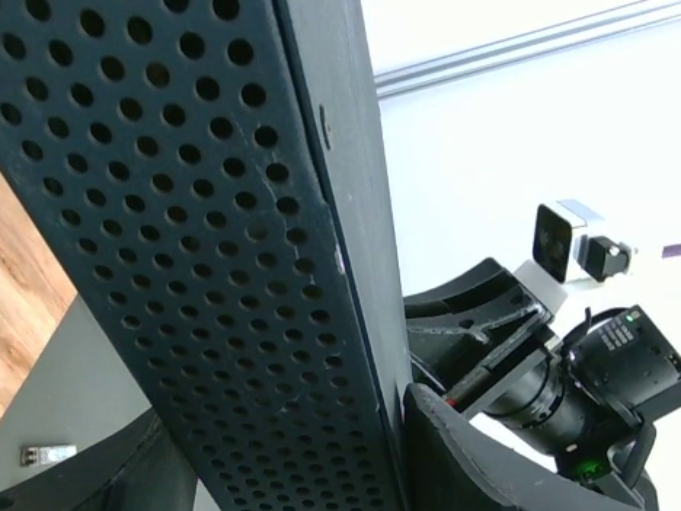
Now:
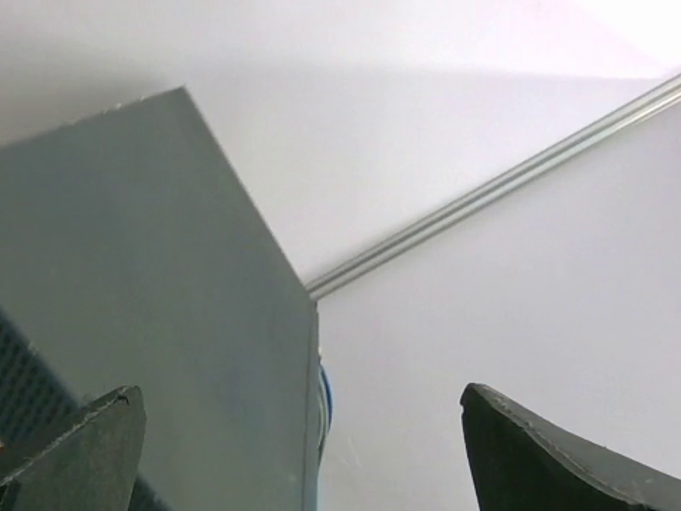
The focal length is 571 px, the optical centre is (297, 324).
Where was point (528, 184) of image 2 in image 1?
[620, 36]
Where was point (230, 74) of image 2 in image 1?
out of view
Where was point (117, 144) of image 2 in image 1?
out of view
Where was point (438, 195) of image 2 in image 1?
[516, 20]
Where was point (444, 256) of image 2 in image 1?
[493, 101]
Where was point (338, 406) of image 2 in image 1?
hidden
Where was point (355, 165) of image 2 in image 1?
out of view
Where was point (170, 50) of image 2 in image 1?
out of view
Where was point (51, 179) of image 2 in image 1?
out of view
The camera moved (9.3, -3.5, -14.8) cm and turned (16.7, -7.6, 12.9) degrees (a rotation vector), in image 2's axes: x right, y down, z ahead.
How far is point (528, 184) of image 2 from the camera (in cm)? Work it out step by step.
Match in image 1: (620, 36)
Lens distortion: small
Without the rotation = (620, 36) rotated by (-16.7, 7.6, -12.9) degrees = (629, 140)
Parallax in x = 629 − 528 = 101 px
Pixels from centre = 629 − 297 = 332 px
Depth = (focal length × move right − pixels from centre × move ahead) / parallax = (571 × 9.3 − 332 × (-14.8)) / 101 = (5310.3 − (-4913.6)) / 101 = 10223.9 / 101 = 101.2 cm
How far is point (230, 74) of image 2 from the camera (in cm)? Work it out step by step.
Match in image 1: out of view, so can't triangulate
Depth ≈ 59.9 cm
